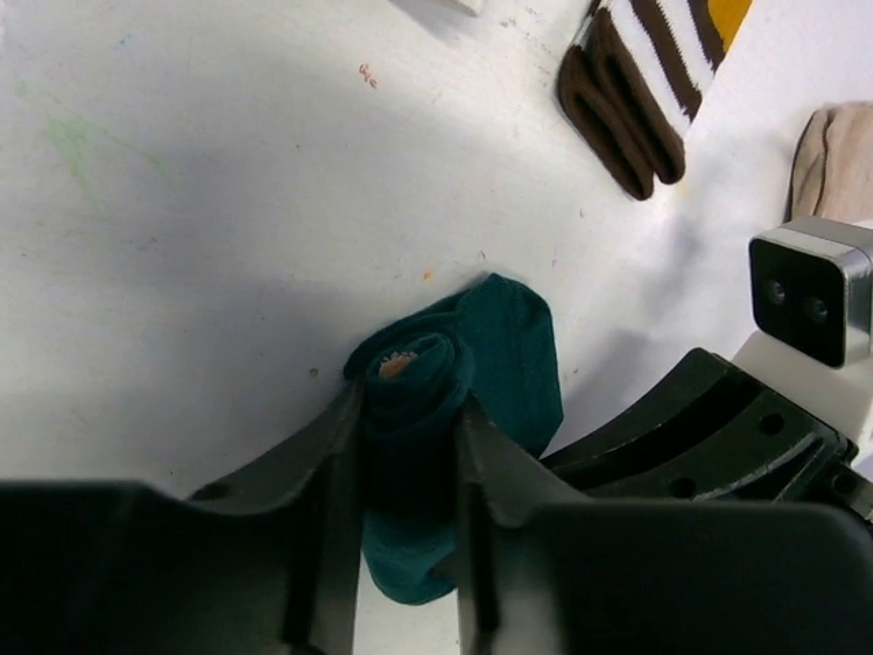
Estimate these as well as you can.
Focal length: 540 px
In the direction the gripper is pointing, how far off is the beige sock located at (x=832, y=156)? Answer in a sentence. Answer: It's 19.4 cm.
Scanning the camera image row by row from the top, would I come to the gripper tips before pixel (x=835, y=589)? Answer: Yes.
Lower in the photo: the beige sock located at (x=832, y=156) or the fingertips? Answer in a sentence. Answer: The fingertips are lower in the photo.
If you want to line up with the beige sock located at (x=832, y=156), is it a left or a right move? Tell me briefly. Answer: Looks like right.
